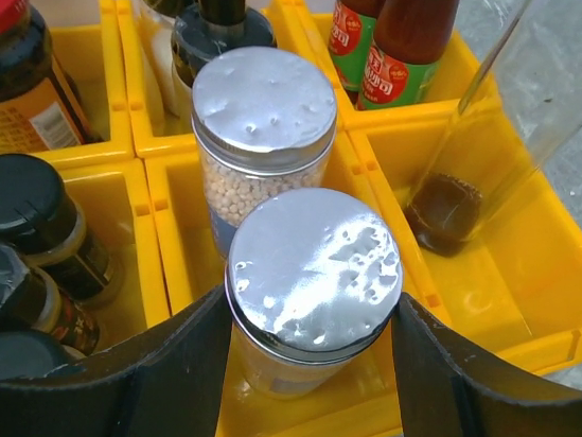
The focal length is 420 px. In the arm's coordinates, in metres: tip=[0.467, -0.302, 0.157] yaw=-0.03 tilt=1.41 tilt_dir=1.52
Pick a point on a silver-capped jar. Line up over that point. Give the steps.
Silver-capped jar: at (312, 274)
Spot straight below the gripper: (314, 299)
Error right in the image ≈ -0.004 m
Error up in the image ≈ -0.002 m
Image right, in the arm's axes = (cos(yaw), sin(yaw)) = (cos(-0.03), sin(-0.03)) = (1.000, -0.030)
Image up, in the arm's axes = (-sin(yaw), cos(yaw)) = (0.030, 1.000)
Move = error right · image right + error up · image up = -0.004 · (1.000, -0.030) + (-0.002) · (0.030, 1.000) = (-0.004, -0.002) m
Target = tip + move = (0.467, -0.302) + (-0.004, -0.002) = (0.463, -0.304) m
Distance to move = √((-0.004)² + (-0.002)²) = 0.004 m
Already lined up (within 0.02 m)? 0.004 < 0.02, so yes
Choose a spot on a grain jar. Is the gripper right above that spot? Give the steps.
Grain jar: at (264, 130)
Spot straight below the gripper: (314, 299)
Error right in the image ≈ -0.024 m
Error up in the image ≈ 0.055 m
Image right, in the arm's axes = (cos(yaw), sin(yaw)) = (cos(-0.03), sin(-0.03)) = (1.000, -0.030)
Image up, in the arm's axes = (-sin(yaw), cos(yaw)) = (0.030, 1.000)
Move = error right · image right + error up · image up = -0.024 · (1.000, -0.030) + 0.055 · (0.030, 1.000) = (-0.022, 0.056) m
Target = tip + move = (0.467, -0.302) + (-0.022, 0.056) = (0.445, -0.246) m
Distance to move = √((-0.022)² + 0.056²) = 0.060 m
Lined up (within 0.02 m)? 0.060 ≥ 0.02, so no
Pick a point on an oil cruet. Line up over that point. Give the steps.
Oil cruet: at (450, 210)
Spot straight below the gripper: (314, 299)
Error right in the image ≈ 0.096 m
Error up in the image ≈ 0.101 m
Image right, in the arm's axes = (cos(yaw), sin(yaw)) = (cos(-0.03), sin(-0.03)) = (1.000, -0.030)
Image up, in the arm's axes = (-sin(yaw), cos(yaw)) = (0.030, 1.000)
Move = error right · image right + error up · image up = 0.096 · (1.000, -0.030) + 0.101 · (0.030, 1.000) = (0.099, 0.098) m
Target = tip + move = (0.467, -0.302) + (0.099, 0.098) = (0.566, -0.204) m
Distance to move = √(0.099² + 0.098²) = 0.139 m
Already lined up (within 0.02 m)? 0.139 ≥ 0.02, so no
